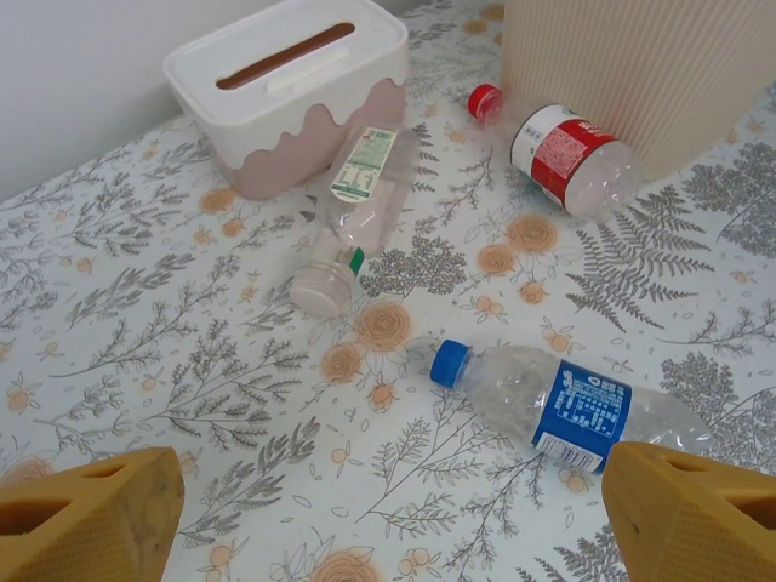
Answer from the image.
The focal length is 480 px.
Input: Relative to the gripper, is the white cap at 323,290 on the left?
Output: Yes.
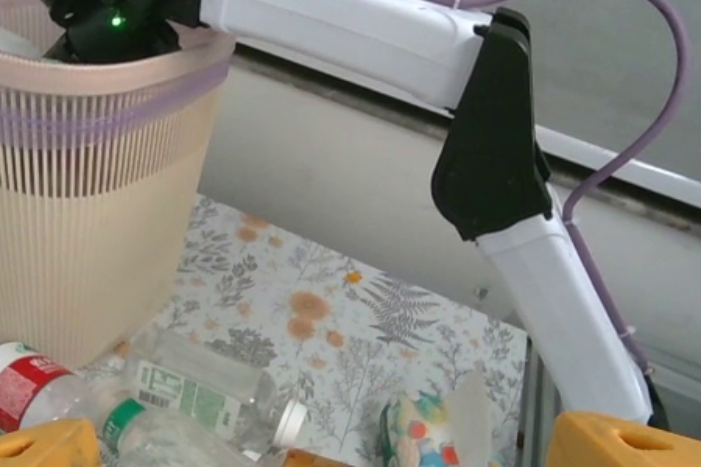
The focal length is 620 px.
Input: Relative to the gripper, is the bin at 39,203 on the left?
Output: Yes.
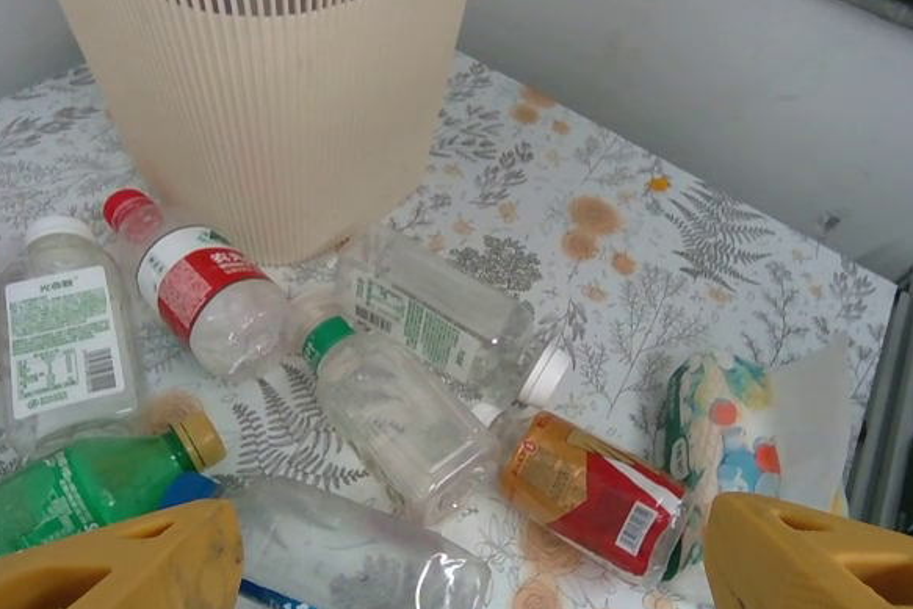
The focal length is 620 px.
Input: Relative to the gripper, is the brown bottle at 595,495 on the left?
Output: No.
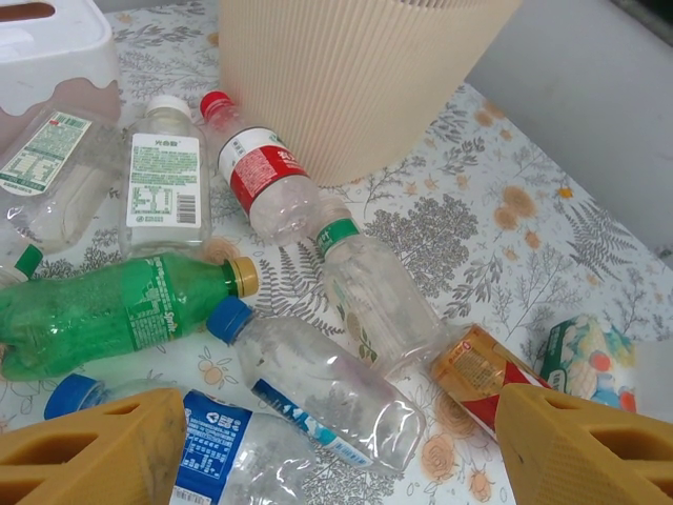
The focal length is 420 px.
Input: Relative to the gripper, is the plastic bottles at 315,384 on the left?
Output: Yes.
